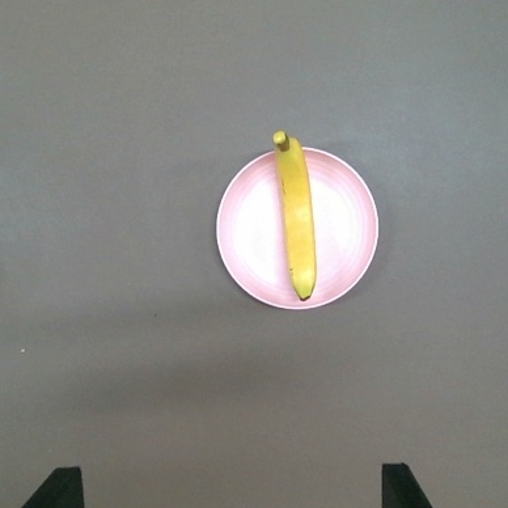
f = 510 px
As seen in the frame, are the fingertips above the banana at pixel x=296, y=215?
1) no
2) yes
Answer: 1
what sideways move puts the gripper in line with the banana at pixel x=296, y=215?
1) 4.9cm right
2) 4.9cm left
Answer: 1
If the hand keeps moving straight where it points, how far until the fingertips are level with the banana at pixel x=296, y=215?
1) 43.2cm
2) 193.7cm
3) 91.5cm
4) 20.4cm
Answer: 1
